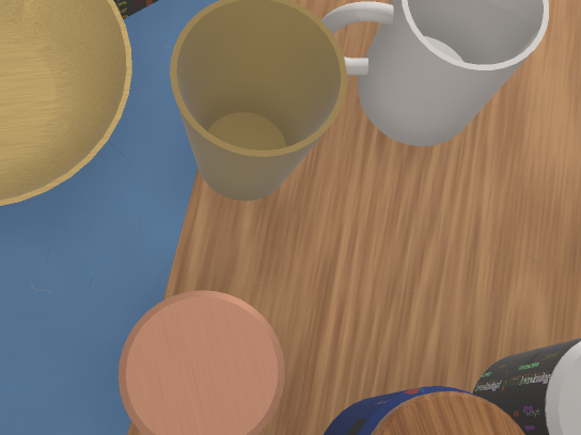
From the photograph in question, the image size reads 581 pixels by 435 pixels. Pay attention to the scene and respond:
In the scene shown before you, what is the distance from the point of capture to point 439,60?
1.284 ft

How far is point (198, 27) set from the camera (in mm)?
375

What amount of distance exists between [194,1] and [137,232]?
152mm

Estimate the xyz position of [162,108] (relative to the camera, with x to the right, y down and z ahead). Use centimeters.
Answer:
(-7.6, -6.5, 47.7)

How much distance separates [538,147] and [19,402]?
34.1cm

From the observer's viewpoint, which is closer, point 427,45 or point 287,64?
point 427,45

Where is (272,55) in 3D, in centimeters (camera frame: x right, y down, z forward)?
(-0.9, -8.5, 42.0)

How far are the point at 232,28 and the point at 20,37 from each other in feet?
0.50

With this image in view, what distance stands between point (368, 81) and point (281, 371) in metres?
0.18

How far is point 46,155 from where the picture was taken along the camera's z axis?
0.45 metres

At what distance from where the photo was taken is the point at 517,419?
38.1cm

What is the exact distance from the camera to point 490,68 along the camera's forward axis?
39.1cm

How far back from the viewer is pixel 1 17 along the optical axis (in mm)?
472

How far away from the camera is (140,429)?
398mm

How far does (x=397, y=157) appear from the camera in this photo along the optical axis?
0.49m

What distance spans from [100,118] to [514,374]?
0.26 metres

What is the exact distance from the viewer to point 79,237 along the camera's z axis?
45.1cm

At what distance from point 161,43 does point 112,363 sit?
19.4 centimetres

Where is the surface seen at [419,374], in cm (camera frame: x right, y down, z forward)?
(7.3, 9.0, 45.6)
